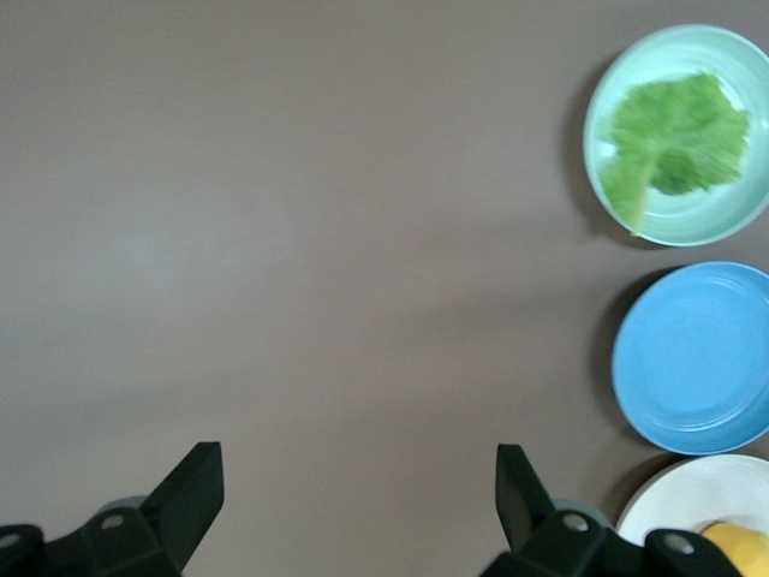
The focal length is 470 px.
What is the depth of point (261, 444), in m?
0.473
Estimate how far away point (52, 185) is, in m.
0.433
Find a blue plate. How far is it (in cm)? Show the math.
Location: (690, 363)
Opposite edges: (690, 266), (690, 453)
Size in the image = 453 - 266 = 187 px
True size: about 19.3 cm
Depth = focal length * true size / size in the image = 470 * 19.3 / 187 = 48.5 cm
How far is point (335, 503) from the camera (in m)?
0.486
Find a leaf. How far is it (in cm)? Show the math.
Location: (679, 132)
Opposite edges: (601, 178), (733, 108)
Size in the image = sqrt((733 - 601)^2 + (178 - 108)^2) = 149 px
True size: about 13.7 cm
Depth = focal length * true size / size in the image = 470 * 13.7 / 149 = 43.2 cm
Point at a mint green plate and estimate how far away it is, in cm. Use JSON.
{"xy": [701, 216], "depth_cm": 45.1}
